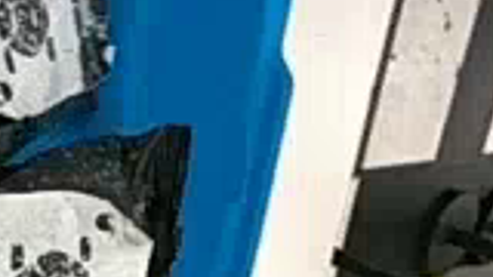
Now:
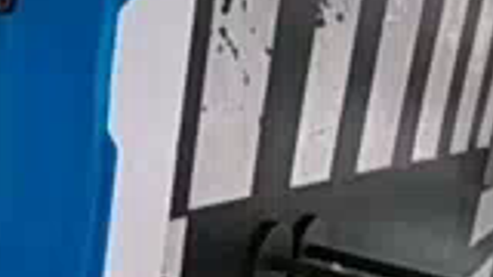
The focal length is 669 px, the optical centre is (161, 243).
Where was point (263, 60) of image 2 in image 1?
[471, 2]
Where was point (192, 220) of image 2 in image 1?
[365, 180]
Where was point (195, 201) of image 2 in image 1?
[371, 160]
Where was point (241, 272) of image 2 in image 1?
[414, 244]
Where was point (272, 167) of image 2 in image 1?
[465, 129]
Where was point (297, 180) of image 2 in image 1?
[492, 145]
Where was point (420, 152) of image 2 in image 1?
out of view
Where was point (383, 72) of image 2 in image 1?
out of view
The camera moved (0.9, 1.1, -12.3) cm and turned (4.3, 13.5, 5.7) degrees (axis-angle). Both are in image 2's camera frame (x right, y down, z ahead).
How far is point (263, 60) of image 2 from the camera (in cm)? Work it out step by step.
Same point in image 1: (471, 2)
Lens distortion: small
Without the rotation = (471, 2) rotated by (-4.3, -13.5, -5.7) degrees = (271, 53)
Disparity in x = 271 - 263 = 8 px, too small to triangulate
Estimated depth ≈ 224.6 cm
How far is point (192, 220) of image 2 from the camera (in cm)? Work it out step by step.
Same point in image 1: (365, 180)
Lens distortion: small
Without the rotation = (365, 180) rotated by (-4.3, -13.5, -5.7) degrees = (197, 221)
Disparity in x = 197 - 192 = 5 px, too small to triangulate
Estimated depth ≈ 214.2 cm
